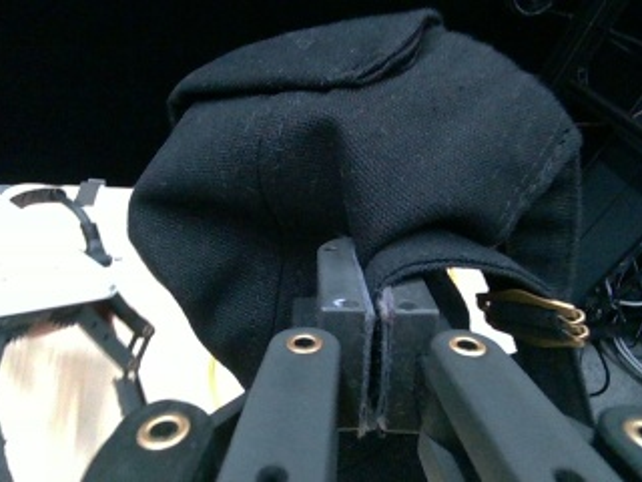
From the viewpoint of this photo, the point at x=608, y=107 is one hundred twenty-four centimetres away.
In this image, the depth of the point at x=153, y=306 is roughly forty-four centimetres.
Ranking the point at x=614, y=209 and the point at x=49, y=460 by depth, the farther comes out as the point at x=614, y=209.
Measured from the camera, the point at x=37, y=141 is one hundred seven centimetres away.
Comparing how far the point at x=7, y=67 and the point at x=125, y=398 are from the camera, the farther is the point at x=7, y=67.
